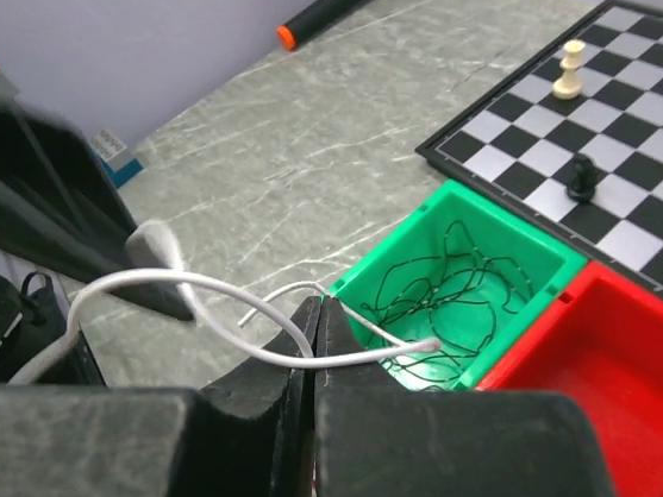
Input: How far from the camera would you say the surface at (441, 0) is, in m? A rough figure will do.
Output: About 0.66m
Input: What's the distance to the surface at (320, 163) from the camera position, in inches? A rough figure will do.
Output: About 21in
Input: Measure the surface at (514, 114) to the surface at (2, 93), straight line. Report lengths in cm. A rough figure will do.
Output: About 53cm
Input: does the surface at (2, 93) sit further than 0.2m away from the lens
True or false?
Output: True
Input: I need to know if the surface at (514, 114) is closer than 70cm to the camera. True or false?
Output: True
